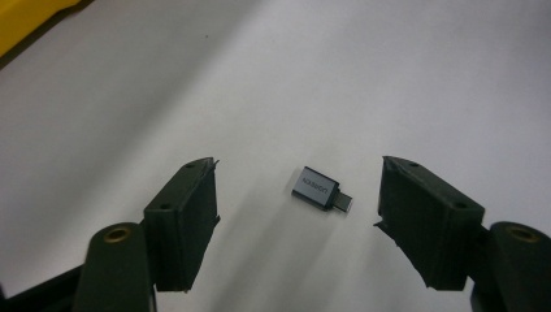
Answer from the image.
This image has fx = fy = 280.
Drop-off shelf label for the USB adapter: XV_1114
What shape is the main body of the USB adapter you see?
Its main body is a flat rectangular block.

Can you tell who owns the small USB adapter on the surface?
No, I can't tell.

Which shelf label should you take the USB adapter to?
I should take it to the shelf labelled XV_1114.

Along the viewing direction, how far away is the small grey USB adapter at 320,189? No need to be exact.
0.13 m.

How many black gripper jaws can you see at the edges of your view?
I can see two black gripper jaws.

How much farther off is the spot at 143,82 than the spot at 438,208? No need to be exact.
0.09 m.

